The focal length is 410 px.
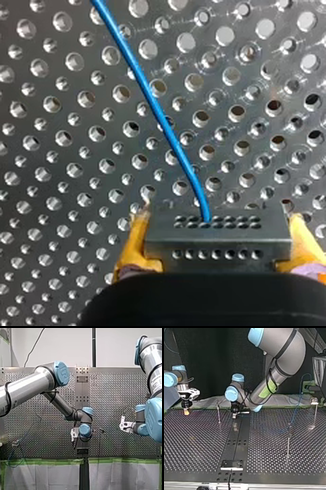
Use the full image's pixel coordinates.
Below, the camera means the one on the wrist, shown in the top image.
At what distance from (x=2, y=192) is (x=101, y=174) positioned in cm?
6.7

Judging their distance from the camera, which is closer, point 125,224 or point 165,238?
point 165,238

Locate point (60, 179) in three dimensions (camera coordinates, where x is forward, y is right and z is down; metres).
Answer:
(0.255, -0.061, 0.010)

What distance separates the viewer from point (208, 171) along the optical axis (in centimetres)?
23.5

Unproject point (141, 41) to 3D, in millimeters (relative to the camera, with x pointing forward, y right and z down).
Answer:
(213, -10, -62)

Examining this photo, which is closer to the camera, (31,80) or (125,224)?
(31,80)

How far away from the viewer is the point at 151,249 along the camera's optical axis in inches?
4.52

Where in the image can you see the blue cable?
[152,101]

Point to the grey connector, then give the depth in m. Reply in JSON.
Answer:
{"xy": [219, 228], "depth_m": 0.117}

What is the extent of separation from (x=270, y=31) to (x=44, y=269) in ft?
0.684

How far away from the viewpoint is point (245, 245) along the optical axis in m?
0.110

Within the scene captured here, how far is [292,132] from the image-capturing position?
8.54 inches

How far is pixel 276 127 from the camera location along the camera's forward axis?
21.7 centimetres

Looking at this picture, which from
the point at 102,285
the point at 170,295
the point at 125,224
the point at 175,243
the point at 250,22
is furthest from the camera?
the point at 102,285

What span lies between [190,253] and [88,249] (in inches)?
6.71

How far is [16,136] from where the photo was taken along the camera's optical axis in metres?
0.248

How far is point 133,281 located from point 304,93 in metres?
0.160

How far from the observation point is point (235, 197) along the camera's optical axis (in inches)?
9.49

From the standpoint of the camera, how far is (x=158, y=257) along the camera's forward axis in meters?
0.115
